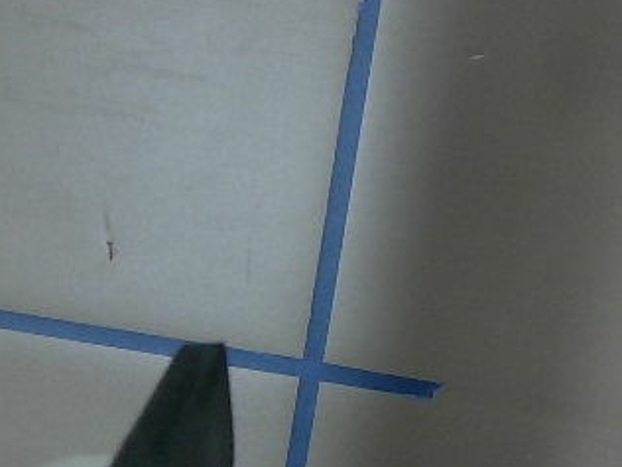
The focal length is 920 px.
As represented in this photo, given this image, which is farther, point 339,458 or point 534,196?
point 339,458

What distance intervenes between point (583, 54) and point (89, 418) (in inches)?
11.66

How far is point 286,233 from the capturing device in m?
0.43

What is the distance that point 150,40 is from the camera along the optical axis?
41.1 cm

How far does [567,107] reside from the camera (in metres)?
0.39

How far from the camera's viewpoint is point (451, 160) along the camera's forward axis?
0.41m

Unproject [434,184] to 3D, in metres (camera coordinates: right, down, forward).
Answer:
(0.056, -0.022, 0.416)

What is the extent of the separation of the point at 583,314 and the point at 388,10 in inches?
6.61

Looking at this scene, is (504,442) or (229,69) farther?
(504,442)

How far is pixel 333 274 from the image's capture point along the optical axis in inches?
17.23

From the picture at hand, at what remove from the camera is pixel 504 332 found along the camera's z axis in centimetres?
43.5

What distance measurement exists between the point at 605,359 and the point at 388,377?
104mm

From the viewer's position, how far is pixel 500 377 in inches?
17.44

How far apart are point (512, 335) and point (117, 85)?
0.21 metres

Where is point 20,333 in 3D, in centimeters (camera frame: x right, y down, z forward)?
(-13.7, 4.7, 47.1)

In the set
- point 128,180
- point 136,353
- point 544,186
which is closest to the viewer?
point 544,186

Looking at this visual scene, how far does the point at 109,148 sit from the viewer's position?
0.43m

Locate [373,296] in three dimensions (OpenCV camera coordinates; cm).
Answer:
(2.9, 2.9, 43.8)

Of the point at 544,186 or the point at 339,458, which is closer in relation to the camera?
the point at 544,186

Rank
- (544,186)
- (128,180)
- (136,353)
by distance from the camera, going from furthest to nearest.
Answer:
(136,353), (128,180), (544,186)

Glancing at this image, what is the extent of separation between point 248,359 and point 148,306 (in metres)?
0.05

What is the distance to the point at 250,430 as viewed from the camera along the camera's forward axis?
472 millimetres

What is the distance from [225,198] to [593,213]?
169mm
